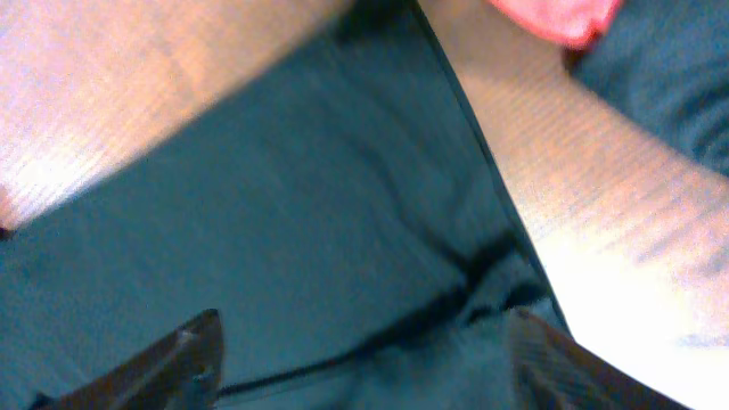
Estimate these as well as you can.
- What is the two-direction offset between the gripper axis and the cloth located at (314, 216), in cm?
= left: 2.9; down: 3.1
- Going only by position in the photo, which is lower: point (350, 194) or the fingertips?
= the fingertips
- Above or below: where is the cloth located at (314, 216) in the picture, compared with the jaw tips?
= above
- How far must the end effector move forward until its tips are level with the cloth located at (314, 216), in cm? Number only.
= 13.2
